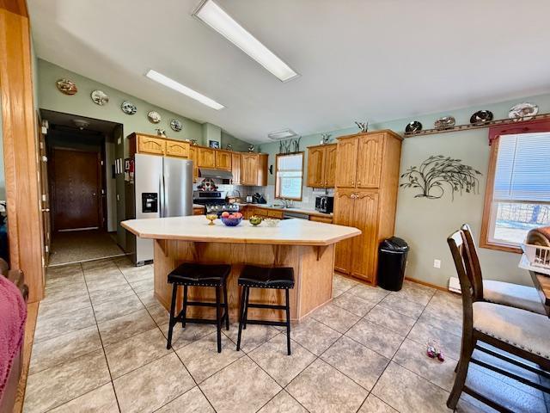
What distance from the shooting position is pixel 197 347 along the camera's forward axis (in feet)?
6.01

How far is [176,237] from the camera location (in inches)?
67.4

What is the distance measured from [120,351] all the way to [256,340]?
1.07 metres

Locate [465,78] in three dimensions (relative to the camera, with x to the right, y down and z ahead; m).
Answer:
(1.97, -1.32, 2.32)

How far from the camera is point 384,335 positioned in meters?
2.06

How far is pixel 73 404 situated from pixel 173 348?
605 millimetres

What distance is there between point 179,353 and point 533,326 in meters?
2.32

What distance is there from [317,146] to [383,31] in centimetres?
229

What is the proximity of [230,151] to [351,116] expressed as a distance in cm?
278

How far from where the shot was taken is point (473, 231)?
2.81 meters

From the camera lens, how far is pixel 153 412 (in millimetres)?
1292

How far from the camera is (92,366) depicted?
1.61 m

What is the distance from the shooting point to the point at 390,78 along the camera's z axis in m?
2.53

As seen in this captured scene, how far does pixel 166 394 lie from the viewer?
4.63ft

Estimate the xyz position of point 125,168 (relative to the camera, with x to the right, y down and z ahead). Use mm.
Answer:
(-2609, -669, 3926)

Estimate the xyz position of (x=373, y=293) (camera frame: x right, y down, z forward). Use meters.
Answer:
(1.27, 1.13, 2.90)

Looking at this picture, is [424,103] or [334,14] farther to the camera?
[424,103]

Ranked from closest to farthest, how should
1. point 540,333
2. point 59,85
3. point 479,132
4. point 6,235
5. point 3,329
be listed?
point 3,329 < point 540,333 < point 6,235 < point 479,132 < point 59,85

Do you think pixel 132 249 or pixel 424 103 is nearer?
pixel 424 103

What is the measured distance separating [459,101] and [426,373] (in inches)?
115

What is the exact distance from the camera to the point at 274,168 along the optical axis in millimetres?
5398

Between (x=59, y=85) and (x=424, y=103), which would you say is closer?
(x=424, y=103)

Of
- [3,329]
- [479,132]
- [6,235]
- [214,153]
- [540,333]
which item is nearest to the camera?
[3,329]
